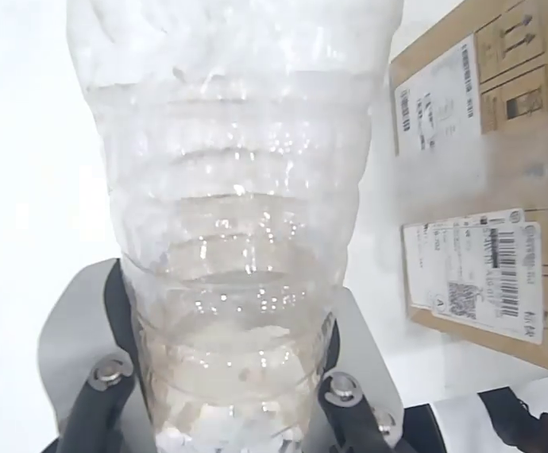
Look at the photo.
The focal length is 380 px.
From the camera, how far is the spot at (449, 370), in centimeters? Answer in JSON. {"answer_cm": 38.7}
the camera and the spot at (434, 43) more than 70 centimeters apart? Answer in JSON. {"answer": false}
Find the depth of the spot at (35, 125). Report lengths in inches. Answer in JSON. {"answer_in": 11.7}
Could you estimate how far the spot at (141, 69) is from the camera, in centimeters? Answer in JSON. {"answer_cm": 7.8}
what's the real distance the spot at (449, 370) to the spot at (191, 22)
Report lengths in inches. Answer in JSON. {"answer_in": 16.2}
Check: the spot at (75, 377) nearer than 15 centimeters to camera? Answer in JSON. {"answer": true}
